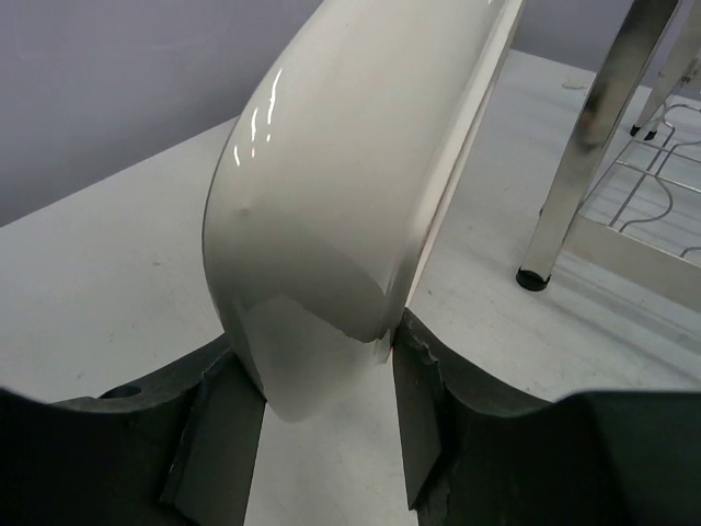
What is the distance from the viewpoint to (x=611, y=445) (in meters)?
0.032

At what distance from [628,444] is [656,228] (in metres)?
0.404

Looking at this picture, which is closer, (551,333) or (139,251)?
(551,333)

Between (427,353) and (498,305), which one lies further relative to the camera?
(498,305)

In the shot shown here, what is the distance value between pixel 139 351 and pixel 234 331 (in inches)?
9.45

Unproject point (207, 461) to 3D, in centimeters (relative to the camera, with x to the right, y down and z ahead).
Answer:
(-2.7, 3.6, 8.1)

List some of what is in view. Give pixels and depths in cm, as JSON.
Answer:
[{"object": "rack post", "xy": [592, 144], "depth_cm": 23.6}]

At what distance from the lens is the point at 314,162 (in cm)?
8.4

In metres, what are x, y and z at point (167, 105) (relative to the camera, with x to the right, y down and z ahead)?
(-0.213, -0.189, 0.492)

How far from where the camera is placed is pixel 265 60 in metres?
0.552

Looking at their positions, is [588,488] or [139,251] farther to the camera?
[139,251]

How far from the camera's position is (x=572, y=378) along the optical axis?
271 mm

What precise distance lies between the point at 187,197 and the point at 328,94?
0.370m

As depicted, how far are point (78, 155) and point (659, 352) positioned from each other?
55.4 centimetres

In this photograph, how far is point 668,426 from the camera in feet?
0.107

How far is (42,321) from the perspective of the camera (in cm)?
32.3

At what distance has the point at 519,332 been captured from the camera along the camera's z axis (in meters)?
0.296

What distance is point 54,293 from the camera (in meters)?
0.342
